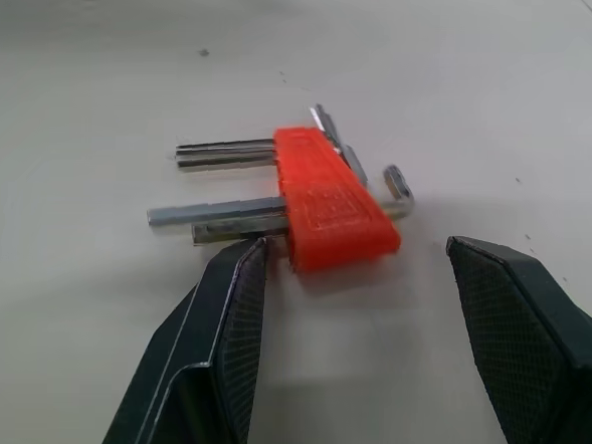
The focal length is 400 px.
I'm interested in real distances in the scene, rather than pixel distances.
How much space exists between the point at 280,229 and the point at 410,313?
39 mm

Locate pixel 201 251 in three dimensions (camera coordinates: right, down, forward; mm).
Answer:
(-24, 7, 99)

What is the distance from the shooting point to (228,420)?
6.3 cm

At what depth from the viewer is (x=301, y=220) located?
0.097 m

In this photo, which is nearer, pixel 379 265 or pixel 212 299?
pixel 212 299

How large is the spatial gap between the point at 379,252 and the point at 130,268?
0.199 feet

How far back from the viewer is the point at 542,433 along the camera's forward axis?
62 mm

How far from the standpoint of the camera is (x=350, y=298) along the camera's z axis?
0.100 metres

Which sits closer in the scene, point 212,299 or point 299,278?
point 212,299

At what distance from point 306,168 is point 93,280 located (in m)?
0.060

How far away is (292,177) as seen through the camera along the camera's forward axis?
106mm

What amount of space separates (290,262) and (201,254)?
23 mm

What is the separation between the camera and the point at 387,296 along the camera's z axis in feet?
0.333

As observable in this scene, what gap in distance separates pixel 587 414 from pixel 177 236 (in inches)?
3.46

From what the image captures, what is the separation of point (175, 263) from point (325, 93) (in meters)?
0.082

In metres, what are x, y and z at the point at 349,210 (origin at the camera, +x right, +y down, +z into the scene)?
(0.014, -0.003, 0.100)

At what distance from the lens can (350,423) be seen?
83mm

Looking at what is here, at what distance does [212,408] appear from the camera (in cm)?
6.1

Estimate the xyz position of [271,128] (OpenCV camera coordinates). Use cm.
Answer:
(-0.8, -3.0, 12.7)

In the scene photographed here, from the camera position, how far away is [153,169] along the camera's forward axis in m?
0.110

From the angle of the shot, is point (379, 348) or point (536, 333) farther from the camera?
point (379, 348)
